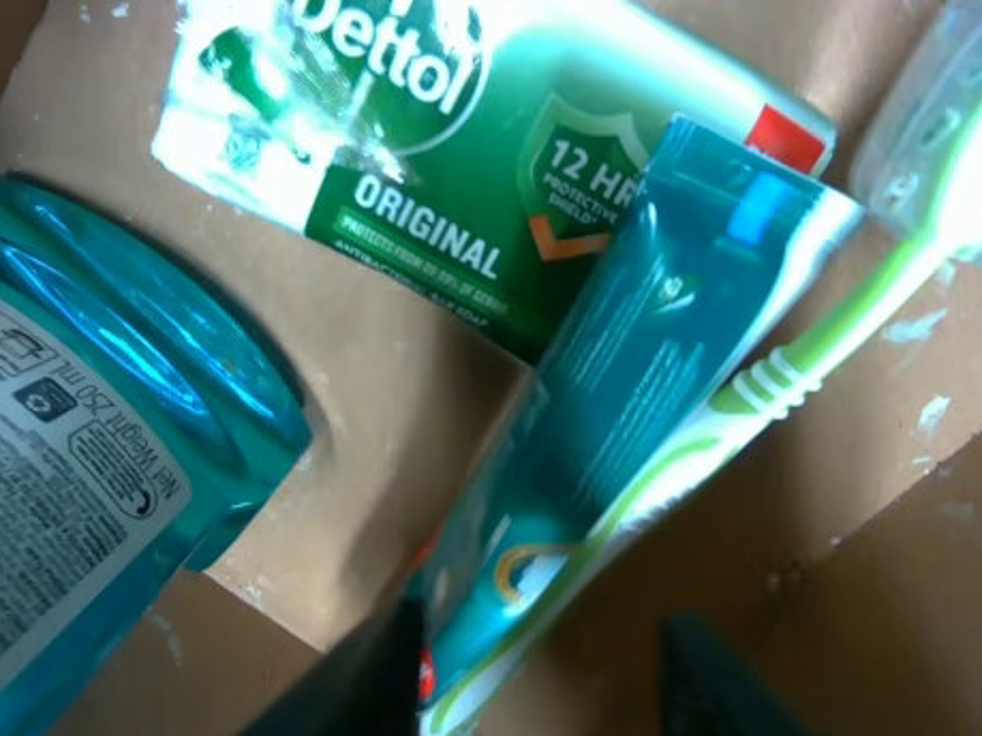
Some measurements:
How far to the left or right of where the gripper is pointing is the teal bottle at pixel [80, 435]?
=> left 5.6 cm
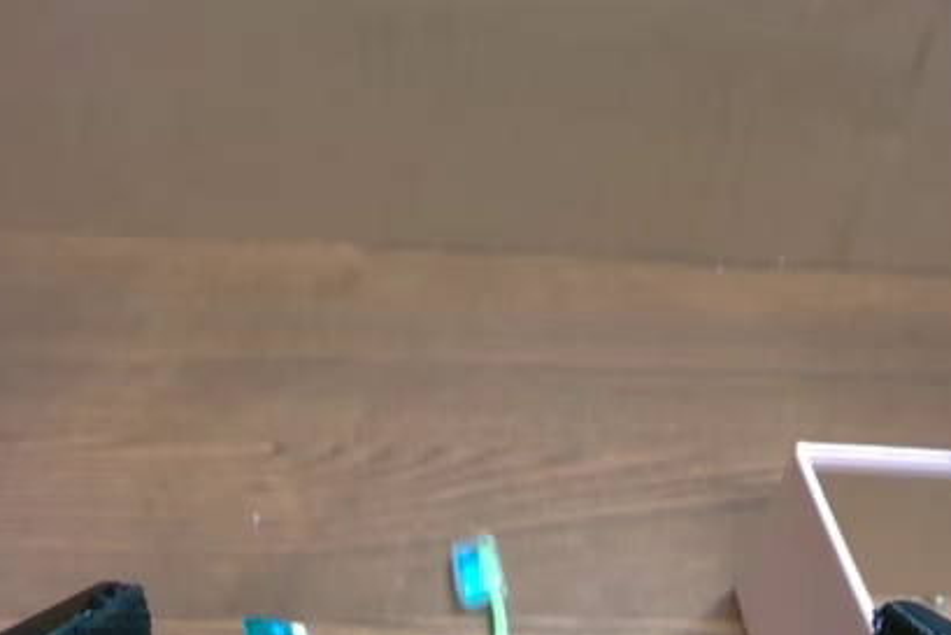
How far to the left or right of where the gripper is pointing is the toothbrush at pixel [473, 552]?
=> left 1.6 cm
